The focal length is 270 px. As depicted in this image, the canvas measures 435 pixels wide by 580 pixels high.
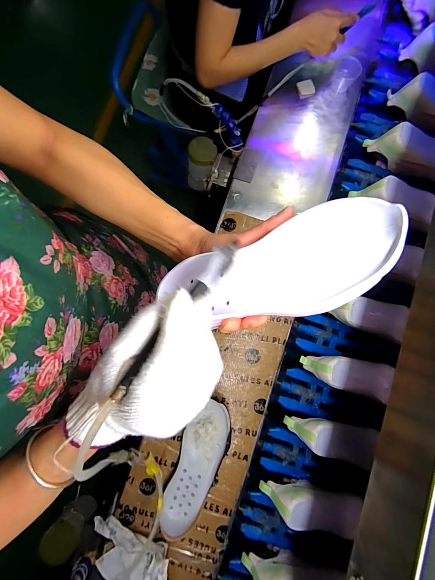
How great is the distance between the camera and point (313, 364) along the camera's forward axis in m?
0.574

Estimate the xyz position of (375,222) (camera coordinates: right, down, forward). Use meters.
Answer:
(0.124, -0.052, 0.210)

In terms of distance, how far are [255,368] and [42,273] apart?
477 millimetres

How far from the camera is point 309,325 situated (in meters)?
0.631

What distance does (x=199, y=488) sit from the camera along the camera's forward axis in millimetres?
538

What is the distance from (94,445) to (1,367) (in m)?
0.109

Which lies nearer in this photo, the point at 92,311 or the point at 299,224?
the point at 299,224

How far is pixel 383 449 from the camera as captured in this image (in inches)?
20.79

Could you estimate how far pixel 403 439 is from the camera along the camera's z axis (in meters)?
0.529

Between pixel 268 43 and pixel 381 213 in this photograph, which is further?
pixel 268 43

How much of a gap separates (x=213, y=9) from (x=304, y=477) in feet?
3.166

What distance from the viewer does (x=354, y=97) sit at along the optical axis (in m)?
0.648

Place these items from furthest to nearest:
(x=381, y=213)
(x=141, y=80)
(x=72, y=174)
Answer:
(x=141, y=80), (x=72, y=174), (x=381, y=213)

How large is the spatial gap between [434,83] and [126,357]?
2.707 ft

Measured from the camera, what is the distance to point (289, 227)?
9.70 inches

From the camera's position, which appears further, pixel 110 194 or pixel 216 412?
pixel 216 412

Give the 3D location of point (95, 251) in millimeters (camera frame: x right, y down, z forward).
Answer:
(-175, -55, 385)

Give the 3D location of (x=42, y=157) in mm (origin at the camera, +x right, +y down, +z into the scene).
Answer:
(-190, -144, 292)

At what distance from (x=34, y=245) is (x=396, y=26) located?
3.277ft

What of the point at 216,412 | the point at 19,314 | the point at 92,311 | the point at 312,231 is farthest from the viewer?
the point at 216,412

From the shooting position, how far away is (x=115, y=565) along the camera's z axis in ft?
1.688

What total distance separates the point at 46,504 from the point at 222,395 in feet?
1.232

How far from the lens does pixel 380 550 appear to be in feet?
1.615
